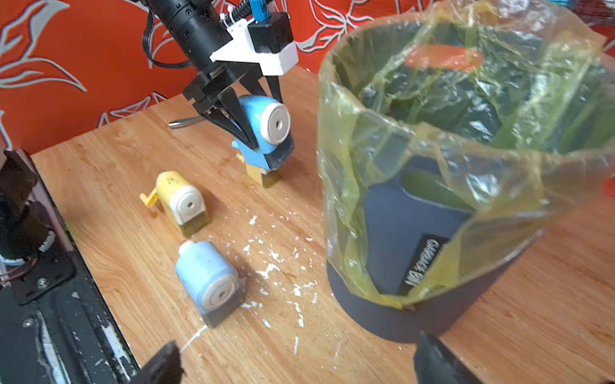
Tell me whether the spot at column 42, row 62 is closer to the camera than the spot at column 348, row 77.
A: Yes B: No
B: No
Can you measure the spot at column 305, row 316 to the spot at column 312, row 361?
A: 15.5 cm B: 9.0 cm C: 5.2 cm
C: 5.2 cm
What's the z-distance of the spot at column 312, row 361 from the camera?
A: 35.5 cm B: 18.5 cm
A: 35.5 cm
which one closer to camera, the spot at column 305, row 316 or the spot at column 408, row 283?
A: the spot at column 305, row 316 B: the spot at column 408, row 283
B: the spot at column 408, row 283
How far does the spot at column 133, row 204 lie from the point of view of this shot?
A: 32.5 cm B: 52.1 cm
B: 52.1 cm
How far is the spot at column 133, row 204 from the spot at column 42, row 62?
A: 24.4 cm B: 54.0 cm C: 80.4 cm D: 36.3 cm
D: 36.3 cm
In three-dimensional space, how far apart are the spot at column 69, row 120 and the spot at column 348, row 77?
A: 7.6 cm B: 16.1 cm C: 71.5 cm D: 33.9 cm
C: 71.5 cm
